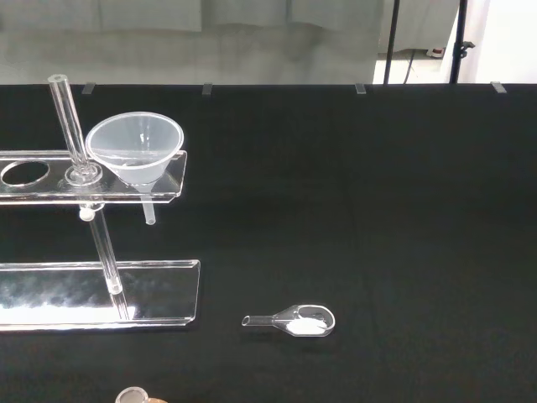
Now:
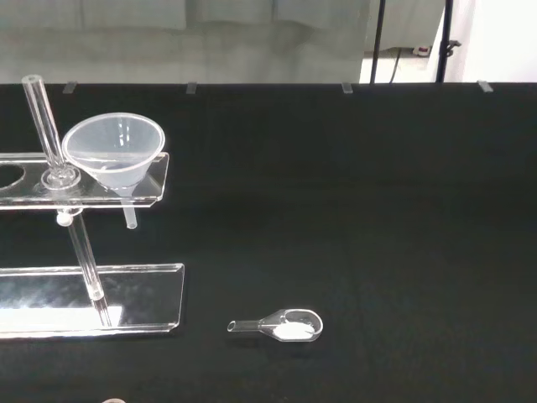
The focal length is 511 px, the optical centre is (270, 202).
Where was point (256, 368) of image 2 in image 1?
[270, 361]
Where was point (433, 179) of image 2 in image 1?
[445, 179]
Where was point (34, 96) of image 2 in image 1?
[60, 95]
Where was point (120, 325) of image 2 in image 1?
[138, 318]
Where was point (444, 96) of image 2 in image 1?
[457, 97]
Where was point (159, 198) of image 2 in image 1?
[178, 194]
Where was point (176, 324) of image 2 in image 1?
[192, 318]
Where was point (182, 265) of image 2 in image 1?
[198, 261]
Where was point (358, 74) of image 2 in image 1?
[372, 75]
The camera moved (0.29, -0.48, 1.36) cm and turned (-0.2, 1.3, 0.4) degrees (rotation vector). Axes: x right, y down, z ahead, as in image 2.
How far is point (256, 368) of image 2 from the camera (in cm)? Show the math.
Match in image 1: (270, 361)
Lens distortion: small
Without the rotation = (270, 361) rotated by (0.2, -1.3, -0.4) degrees = (260, 359)
Disparity in y = 359 − 368 = -9 px, too small to triangulate
Estimated depth ≈ 55.1 cm
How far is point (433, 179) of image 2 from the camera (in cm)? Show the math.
Match in image 1: (445, 179)
Lens distortion: small
Without the rotation = (445, 179) rotated by (0.2, -1.3, -0.4) degrees = (432, 176)
Disparity in y = 176 − 179 = -3 px, too small to triangulate
Estimated depth ≈ 81.8 cm
